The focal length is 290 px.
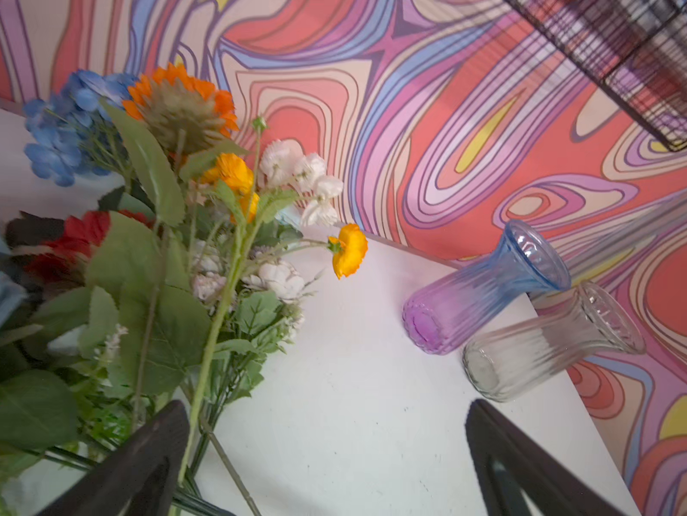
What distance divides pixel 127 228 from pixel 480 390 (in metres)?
0.546

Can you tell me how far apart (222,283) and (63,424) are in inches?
5.41

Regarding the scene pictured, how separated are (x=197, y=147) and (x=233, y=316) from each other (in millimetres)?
159

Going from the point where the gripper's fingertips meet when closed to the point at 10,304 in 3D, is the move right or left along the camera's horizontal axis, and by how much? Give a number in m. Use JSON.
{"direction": "left", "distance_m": 0.172}

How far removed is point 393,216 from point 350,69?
28.3cm

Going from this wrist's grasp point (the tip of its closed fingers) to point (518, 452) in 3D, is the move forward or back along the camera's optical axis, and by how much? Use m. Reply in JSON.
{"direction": "back", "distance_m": 0.022}

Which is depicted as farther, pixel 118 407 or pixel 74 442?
pixel 118 407

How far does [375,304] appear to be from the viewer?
50.3 cm

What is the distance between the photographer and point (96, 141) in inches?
12.47

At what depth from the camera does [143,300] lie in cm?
22.0

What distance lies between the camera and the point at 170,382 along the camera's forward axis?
8.71 inches

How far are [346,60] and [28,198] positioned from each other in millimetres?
430

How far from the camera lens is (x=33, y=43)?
345 millimetres

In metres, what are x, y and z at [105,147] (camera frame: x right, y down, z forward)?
(-0.286, -0.124, 0.327)

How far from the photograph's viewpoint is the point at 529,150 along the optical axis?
0.537 meters

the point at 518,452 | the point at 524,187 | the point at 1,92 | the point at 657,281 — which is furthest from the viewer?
the point at 657,281

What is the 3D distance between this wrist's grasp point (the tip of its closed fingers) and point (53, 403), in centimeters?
16.8

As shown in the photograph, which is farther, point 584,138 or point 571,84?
point 584,138

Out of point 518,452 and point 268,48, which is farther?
point 268,48

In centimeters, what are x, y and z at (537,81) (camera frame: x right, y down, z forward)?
(29.2, -25.0, 45.2)

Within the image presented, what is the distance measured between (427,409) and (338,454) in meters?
0.161

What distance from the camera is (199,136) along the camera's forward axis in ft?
0.882

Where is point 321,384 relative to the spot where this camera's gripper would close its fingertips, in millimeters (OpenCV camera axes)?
(-23, 103, 279)

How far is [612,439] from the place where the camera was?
0.640 m

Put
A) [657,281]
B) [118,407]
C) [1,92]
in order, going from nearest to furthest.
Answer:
[118,407], [1,92], [657,281]

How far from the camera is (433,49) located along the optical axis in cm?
40.7

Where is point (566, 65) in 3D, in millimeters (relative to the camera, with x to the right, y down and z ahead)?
(324, -263, 438)
